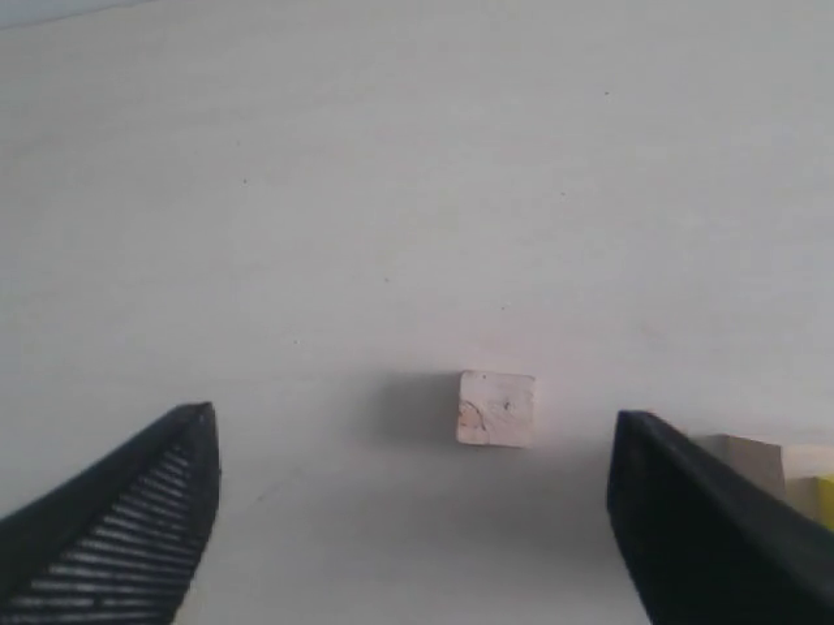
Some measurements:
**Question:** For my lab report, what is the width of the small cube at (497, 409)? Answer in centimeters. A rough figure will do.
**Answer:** The small cube at (497, 409) measures 4 cm across.

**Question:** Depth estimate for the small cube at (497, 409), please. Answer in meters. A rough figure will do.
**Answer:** From where the picture was taken, the small cube at (497, 409) is about 0.34 m away.

